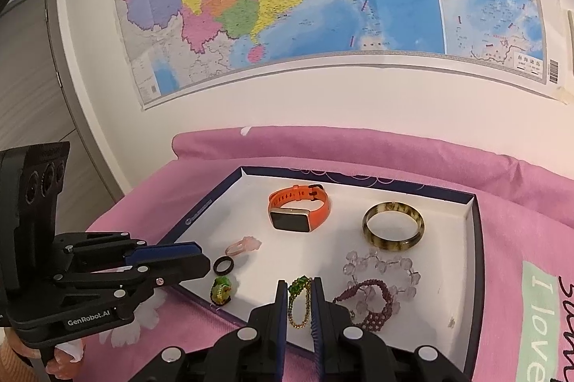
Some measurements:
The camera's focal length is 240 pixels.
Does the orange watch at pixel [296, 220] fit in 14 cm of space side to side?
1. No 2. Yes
2
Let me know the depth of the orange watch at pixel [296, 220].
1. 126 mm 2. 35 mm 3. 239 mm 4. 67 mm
3
